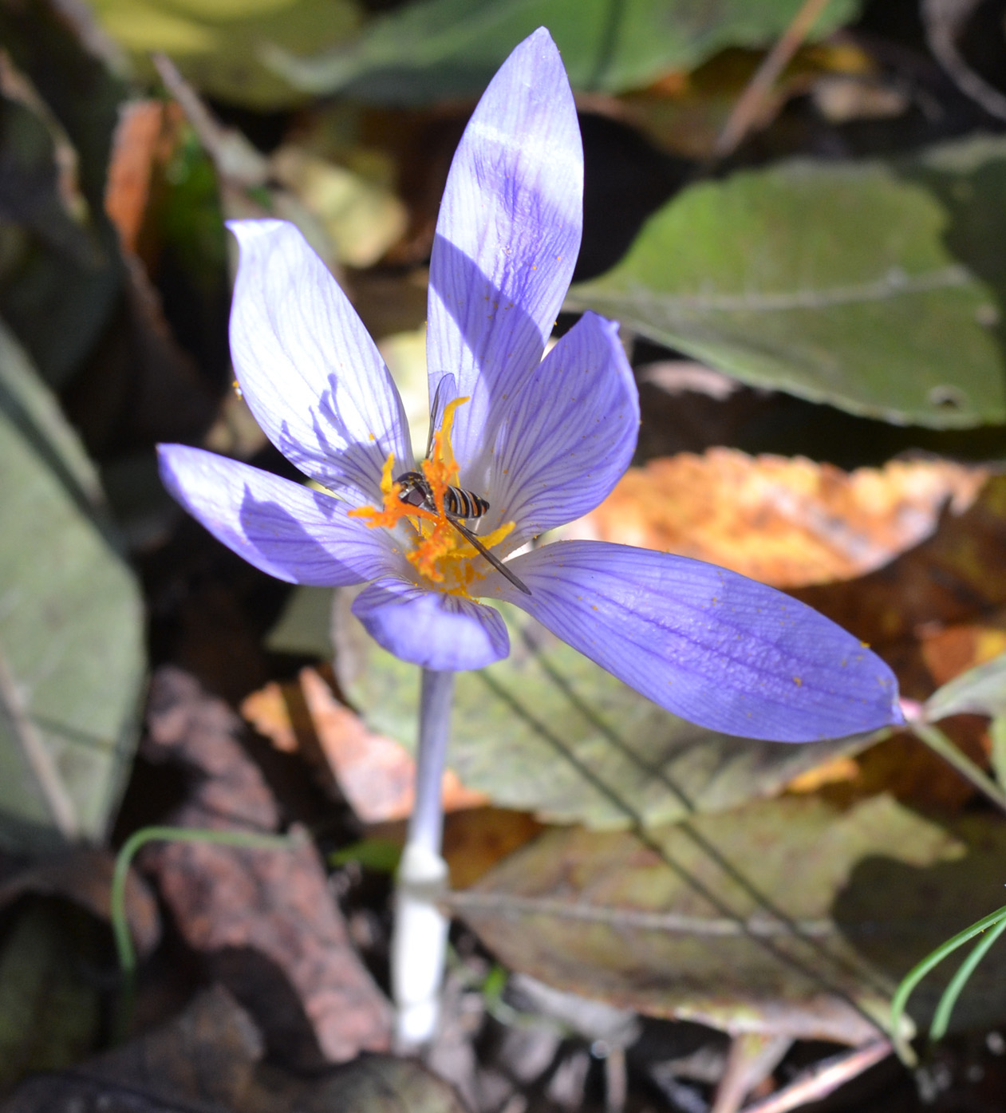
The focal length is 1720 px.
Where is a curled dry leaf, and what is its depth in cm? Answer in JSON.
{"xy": [780, 512], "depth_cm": 23.6}
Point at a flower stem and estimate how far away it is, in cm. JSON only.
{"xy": [422, 879], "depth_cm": 20.4}
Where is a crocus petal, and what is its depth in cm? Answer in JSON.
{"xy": [506, 235], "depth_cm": 18.1}
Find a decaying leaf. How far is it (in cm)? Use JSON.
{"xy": [572, 736], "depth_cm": 21.6}
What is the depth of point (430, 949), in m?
0.21
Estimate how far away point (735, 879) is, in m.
0.21
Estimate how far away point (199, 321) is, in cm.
26.9
